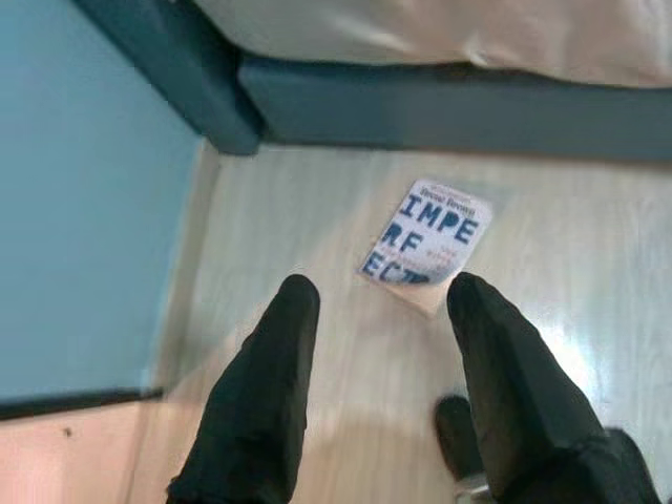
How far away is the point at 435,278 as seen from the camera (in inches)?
26.04

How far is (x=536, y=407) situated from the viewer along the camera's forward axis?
0.064 meters

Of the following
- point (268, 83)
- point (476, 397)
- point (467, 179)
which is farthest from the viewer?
point (467, 179)

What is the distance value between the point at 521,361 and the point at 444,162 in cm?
69.1

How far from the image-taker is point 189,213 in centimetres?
71.7

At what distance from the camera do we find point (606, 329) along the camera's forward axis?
61.3 cm

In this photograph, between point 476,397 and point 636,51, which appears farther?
point 636,51

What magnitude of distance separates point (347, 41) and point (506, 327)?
434 mm

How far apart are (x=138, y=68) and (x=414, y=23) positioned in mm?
363

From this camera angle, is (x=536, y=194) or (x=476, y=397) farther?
(x=536, y=194)

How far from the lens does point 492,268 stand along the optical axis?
65.5 cm

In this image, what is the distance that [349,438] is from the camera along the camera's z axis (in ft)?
2.155

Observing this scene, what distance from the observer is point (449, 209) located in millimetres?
693

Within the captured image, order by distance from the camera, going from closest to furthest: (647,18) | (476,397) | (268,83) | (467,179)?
(476,397)
(647,18)
(268,83)
(467,179)

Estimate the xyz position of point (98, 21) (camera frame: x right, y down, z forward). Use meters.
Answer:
(-0.264, -0.253, 0.471)

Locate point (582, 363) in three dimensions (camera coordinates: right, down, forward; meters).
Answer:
(0.344, 0.158, 0.606)

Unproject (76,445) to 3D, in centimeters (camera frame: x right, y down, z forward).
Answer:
(-44.2, 32.7, 72.2)

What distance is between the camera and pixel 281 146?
81.2 cm

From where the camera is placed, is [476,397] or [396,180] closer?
[476,397]

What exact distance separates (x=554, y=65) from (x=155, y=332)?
2.058ft

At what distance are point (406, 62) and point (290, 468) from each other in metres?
0.484

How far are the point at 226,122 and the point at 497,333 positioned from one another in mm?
687

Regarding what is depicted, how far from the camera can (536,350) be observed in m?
0.073
